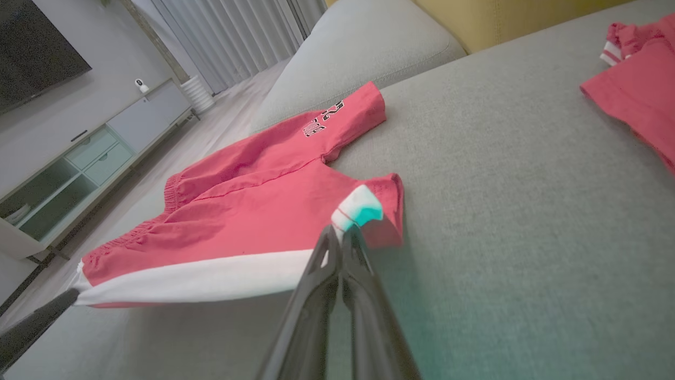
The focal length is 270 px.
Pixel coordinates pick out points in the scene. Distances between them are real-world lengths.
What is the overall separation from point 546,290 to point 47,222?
254.3 cm

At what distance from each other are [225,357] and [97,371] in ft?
0.548

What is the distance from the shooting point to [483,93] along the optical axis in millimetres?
271

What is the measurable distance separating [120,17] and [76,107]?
128.3 centimetres

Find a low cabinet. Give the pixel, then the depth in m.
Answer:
[72,162], 1.823 m

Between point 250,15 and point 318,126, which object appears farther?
point 250,15

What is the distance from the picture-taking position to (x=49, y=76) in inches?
79.81

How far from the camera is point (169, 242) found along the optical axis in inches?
10.41

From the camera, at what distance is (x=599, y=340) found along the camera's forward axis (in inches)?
4.28

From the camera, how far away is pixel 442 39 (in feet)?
1.940

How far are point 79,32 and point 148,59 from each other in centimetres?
66.8

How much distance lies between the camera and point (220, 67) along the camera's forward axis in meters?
3.835

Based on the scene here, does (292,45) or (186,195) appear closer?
(186,195)

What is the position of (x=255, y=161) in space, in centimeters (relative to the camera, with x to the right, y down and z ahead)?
(-10.7, -3.7, 35.1)

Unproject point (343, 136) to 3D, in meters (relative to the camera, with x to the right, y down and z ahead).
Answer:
(0.007, -0.058, 0.295)

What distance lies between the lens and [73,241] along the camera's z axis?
1.841m

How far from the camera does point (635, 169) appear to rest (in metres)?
0.150

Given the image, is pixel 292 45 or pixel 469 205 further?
pixel 292 45
